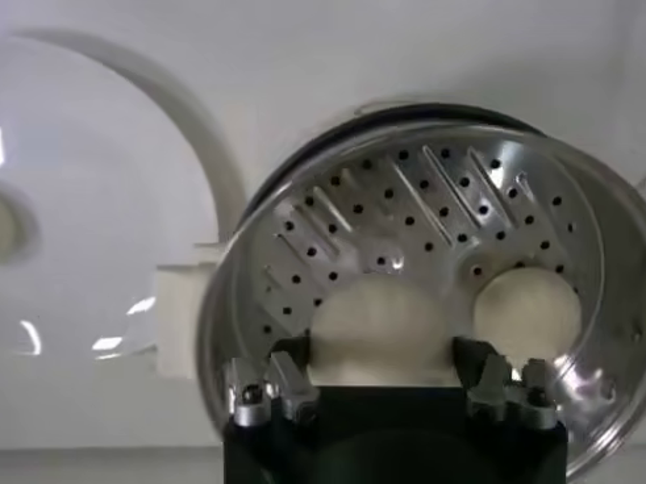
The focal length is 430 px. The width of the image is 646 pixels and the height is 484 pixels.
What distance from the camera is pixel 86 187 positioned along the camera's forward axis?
0.44m

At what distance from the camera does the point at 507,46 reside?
391 mm

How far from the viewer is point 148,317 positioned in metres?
0.49

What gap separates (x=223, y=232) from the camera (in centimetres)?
44.5

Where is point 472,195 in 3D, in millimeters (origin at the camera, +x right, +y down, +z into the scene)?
(104, -32, 290)

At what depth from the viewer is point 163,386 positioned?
533 millimetres

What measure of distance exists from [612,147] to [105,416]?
26.05 inches

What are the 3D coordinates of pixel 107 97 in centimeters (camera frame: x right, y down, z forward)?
(-18.9, -12.7, 39.5)

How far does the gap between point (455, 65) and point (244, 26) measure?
0.644ft

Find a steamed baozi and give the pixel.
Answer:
(382, 322)

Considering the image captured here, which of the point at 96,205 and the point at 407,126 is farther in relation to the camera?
the point at 96,205

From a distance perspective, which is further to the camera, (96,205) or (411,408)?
(96,205)

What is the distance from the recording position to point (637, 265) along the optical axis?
0.865 ft

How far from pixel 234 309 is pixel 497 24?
344 millimetres

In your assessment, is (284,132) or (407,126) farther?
(284,132)

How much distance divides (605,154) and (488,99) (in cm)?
14.6

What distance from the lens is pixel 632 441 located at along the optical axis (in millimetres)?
584

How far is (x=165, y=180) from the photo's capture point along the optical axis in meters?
0.43

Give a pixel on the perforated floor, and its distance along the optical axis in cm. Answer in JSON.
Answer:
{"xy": [421, 199], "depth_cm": 29.2}
